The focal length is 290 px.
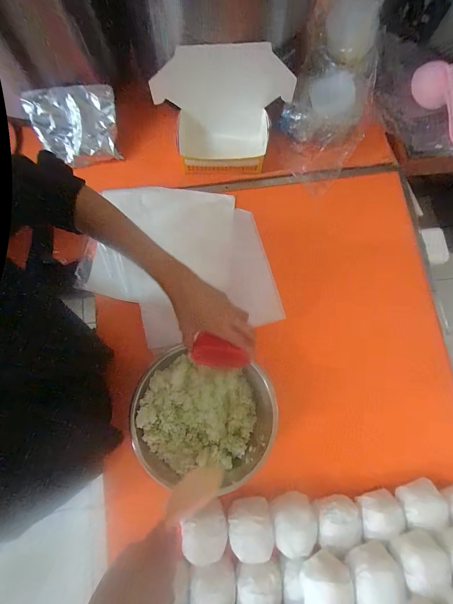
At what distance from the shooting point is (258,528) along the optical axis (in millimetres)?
450

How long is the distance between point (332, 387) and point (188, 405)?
1.284 feet

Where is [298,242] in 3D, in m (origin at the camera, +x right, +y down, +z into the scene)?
(0.171, -0.142, 0.691)

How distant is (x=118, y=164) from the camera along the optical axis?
64.3cm

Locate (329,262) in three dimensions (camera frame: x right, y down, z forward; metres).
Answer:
(0.241, -0.093, 0.683)

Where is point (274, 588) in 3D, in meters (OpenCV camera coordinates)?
(0.073, 0.439, 0.445)

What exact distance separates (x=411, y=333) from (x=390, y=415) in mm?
184

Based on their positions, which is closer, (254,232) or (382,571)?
(382,571)

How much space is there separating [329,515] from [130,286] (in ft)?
1.732

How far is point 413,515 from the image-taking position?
0.467m

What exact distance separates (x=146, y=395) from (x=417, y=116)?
83.5 centimetres

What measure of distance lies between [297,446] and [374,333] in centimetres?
31.6

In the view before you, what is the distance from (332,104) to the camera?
1.938 ft

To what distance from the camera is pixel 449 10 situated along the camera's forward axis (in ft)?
1.943

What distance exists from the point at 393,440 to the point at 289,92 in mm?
732

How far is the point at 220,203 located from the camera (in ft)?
2.004

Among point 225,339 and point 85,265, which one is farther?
point 85,265

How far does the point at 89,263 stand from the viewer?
55.7 centimetres

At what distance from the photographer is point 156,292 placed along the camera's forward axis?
58.4 cm

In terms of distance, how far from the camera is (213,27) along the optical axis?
20.03 inches

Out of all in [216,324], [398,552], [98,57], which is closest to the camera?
[216,324]

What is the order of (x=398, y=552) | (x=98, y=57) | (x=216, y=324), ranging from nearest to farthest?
(x=216, y=324) → (x=398, y=552) → (x=98, y=57)

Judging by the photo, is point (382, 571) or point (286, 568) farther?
point (286, 568)
